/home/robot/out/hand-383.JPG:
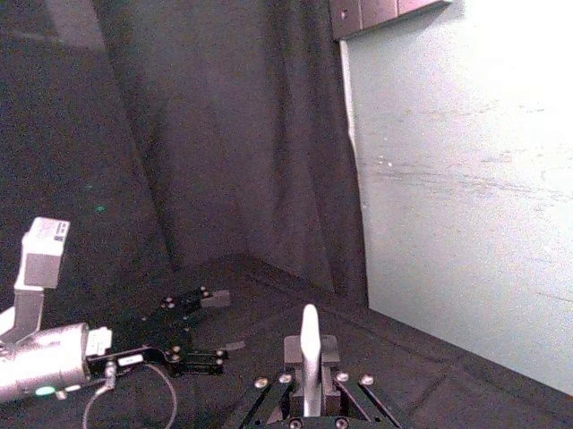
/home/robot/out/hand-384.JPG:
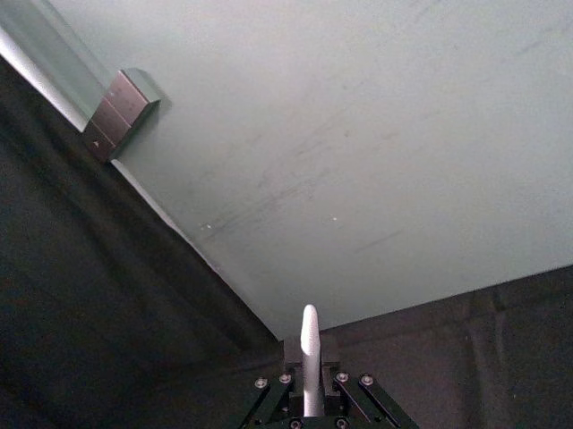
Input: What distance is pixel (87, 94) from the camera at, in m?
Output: About 0.847 metres.
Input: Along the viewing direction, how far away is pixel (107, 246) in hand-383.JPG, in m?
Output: About 0.738 metres.
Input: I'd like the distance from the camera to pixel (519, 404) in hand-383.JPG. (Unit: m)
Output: About 0.359 metres.
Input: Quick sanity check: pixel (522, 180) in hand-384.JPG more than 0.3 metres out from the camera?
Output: Yes.
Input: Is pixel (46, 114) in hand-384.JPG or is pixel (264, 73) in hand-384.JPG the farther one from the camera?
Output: Pixel (46, 114) in hand-384.JPG.
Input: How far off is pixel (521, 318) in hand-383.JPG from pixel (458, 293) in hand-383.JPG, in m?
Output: About 0.124 metres.
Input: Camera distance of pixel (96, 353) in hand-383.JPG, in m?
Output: About 0.336 metres.
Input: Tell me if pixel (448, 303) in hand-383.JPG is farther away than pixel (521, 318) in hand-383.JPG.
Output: Yes.
